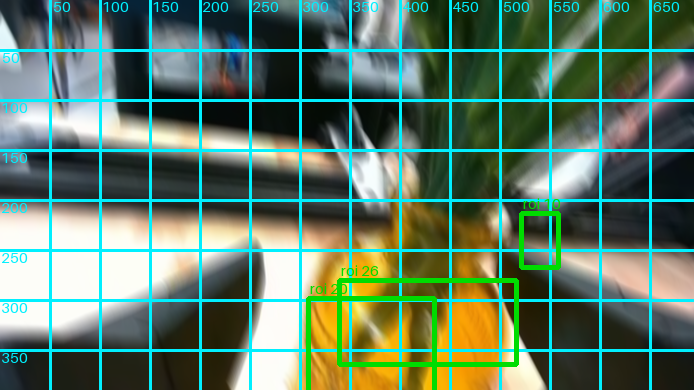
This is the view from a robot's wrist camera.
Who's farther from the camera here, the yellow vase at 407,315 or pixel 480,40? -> yellow vase at 407,315
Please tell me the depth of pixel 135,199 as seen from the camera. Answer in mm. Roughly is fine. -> 258
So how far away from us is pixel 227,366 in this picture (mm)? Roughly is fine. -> 83
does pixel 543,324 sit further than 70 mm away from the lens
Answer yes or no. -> yes
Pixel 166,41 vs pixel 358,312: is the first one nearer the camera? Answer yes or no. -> no
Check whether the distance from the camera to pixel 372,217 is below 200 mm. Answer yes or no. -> no
